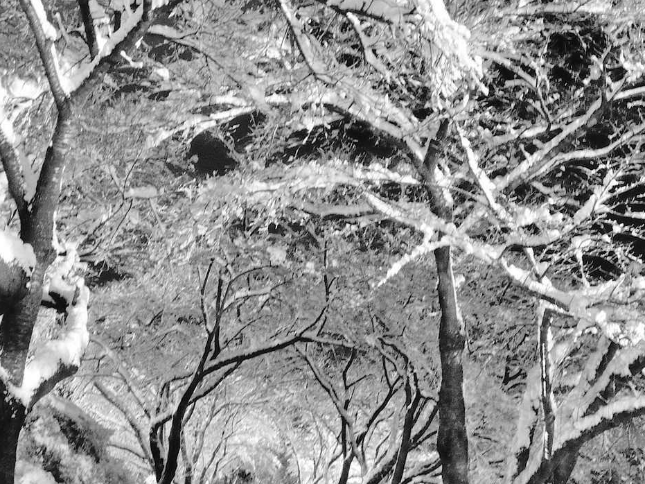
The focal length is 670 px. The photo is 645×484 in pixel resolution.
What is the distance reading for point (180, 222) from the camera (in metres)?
9.70

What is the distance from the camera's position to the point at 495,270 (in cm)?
1635

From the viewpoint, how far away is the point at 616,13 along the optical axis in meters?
6.90

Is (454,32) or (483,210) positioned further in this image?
(483,210)

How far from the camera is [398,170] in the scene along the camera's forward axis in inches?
483

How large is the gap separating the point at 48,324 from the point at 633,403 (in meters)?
16.7

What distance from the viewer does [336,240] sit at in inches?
725

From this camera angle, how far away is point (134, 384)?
74.5 ft

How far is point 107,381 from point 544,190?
1826 centimetres

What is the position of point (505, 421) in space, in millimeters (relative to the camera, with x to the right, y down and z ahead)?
(5350, 5258, 20614)

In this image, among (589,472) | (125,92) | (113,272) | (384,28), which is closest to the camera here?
(384,28)

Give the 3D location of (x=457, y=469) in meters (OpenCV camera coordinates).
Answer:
(2.06, 3.49, 10.75)

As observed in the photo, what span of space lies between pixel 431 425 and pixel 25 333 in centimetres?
1830

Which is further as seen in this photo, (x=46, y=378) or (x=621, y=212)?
(x=621, y=212)

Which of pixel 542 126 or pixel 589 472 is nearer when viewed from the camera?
pixel 542 126

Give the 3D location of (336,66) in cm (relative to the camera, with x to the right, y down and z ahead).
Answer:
(17, -232, 876)

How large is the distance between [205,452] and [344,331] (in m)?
18.8

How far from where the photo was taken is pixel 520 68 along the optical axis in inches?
425

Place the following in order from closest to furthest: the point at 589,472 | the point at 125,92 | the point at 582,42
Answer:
the point at 582,42, the point at 125,92, the point at 589,472

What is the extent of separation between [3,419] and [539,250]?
949cm

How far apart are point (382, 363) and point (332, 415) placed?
10.0 m

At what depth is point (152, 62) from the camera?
26.8ft

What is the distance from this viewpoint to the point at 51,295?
7.21 meters
